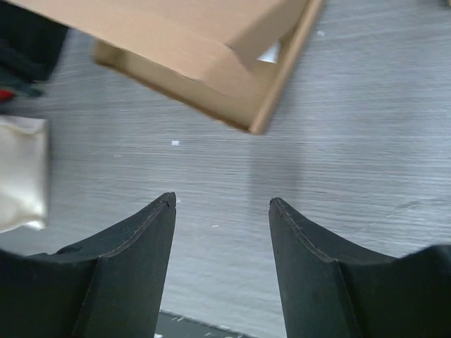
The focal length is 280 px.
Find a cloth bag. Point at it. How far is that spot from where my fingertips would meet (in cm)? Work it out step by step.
Where the fingertips would meet: at (221, 202), depth ≈ 14.9 cm
Cloth bag: at (24, 136), depth ≈ 33.9 cm
Ahead = object depth - fingertip depth = 33.9 - 14.9 = 19.0 cm
Right of the fingertips ≈ -24.8 cm
Down from the fingertips ≈ -5.7 cm
Distance = √(ahead² + right² + down²) = √(19.0² + (-24.8)² + (-5.7)²) = 31.8 cm
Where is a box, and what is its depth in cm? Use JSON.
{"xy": [177, 63], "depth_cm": 13.6}
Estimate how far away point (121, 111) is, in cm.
31.7
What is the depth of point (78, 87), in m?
0.340
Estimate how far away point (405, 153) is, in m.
0.216
